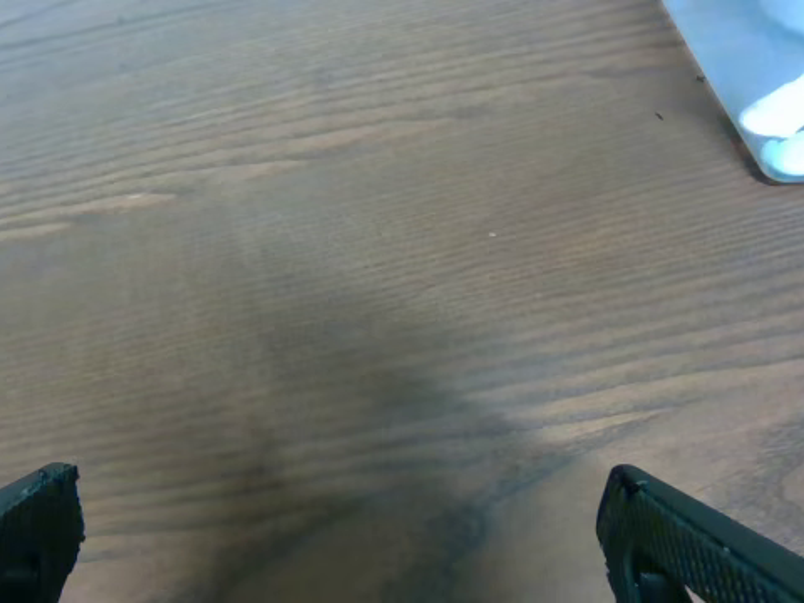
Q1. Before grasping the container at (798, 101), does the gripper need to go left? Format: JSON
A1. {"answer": false}

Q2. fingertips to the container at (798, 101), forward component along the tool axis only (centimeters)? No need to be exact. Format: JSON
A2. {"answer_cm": 19}

